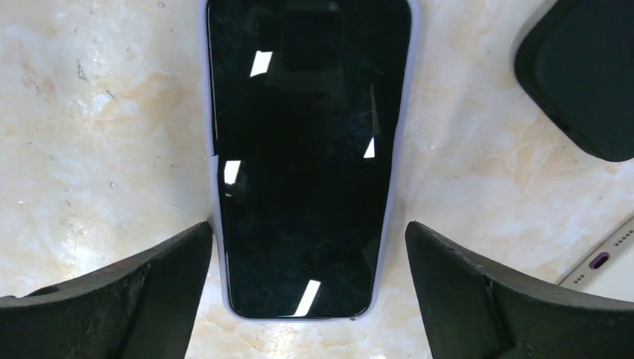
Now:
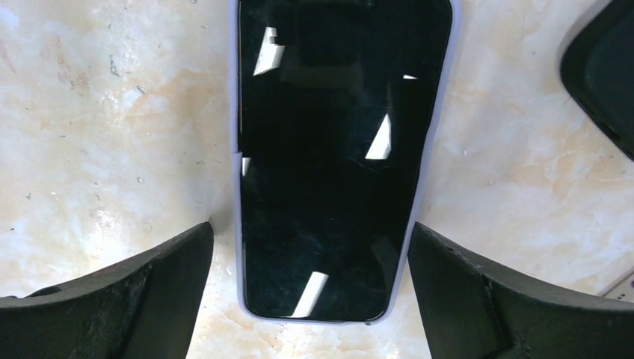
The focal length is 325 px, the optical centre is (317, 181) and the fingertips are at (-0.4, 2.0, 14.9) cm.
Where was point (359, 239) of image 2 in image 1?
[339, 236]
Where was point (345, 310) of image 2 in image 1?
[328, 306]
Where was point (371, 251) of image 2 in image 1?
[359, 249]
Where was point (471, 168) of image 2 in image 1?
[438, 162]
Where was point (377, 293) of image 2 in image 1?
[359, 288]
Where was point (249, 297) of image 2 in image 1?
[234, 298]
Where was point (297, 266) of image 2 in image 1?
[280, 265]
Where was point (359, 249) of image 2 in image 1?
[340, 246]
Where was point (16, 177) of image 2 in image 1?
out of view
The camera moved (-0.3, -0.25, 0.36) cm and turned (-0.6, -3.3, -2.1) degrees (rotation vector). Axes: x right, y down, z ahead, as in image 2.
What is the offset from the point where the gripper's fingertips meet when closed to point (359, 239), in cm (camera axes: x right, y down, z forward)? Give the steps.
Match in image 1: (339, 236)
Lens distortion: small
With the camera's turn undone = (339, 236) rotated by (0.6, 3.3, 2.1) degrees = (356, 234)
Parallax in y = 234 − 239 = -5 px, too small to triangulate
Estimated depth ≈ 14.2 cm
Right of the camera = (x − centre x) × depth ÷ focal length = (359 − 317) × 14.2 ÷ 325 = 1.8 cm
Down from the camera = (y − centre y) × depth ÷ focal length = (239 − 181) × 14.2 ÷ 325 = 2.5 cm
Offset = (right, down, depth) − fingertips = (1.8, 2.5, 14.2) − (-0.4, 2.0, 14.9) = (2.2, 0.5, -0.7) cm
Would closing now pinch that exact spot? maybe
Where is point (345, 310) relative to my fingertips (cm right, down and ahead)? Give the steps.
Match in image 1: (328, 306)
Lens distortion: small
With the camera's turn undone = (328, 306) rotated by (0.6, 3.3, 2.1) degrees = (342, 303)
Parallax in y = 303 − 310 = -7 px, too small to triangulate
Estimated depth ≈ 15.8 cm
Right of the camera = (x − centre x) × depth ÷ focal length = (345 − 317) × 15.8 ÷ 325 = 1.4 cm
Down from the camera = (y − centre y) × depth ÷ focal length = (310 − 181) × 15.8 ÷ 325 = 6.3 cm
Offset = (right, down, depth) − fingertips = (1.4, 6.3, 15.8) − (-0.4, 2.0, 14.9) = (1.8, 4.3, 0.9) cm
Would closing now pinch that exact spot? no
